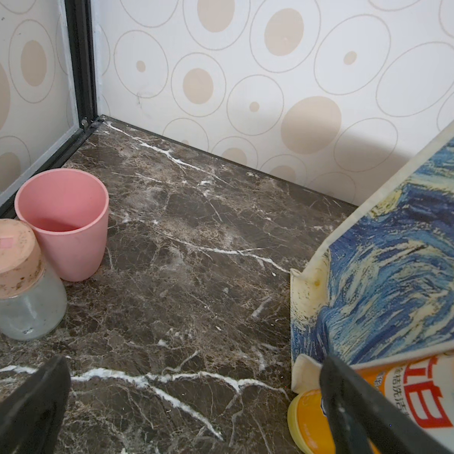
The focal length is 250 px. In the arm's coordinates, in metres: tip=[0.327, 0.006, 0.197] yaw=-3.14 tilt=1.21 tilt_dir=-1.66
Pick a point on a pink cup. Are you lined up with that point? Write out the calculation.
Pink cup: at (61, 201)
Spot straight below the gripper: (144, 429)
Gap right in the image ≈ -0.117 m
Gap up in the image ≈ 0.173 m
Image right, in the arm's axes = (cos(yaw), sin(yaw)) = (cos(-3.14), sin(-3.14)) = (-1.000, -0.002)
Image up, in the arm's axes = (-sin(yaw), cos(yaw)) = (0.002, -1.000)
Move = gap right · image right + gap up · image up = -0.117 · (-1.000, -0.002) + 0.173 · (0.002, -1.000) = (0.117, -0.173) m
New position = tip + move = (0.327, 0.006) + (0.117, -0.173) = (0.444, -0.167) m
Distance to move = √(0.117² + (-0.173)²) = 0.209 m
Lined up (within 0.02 m)? 0.209 ≥ 0.02, so no
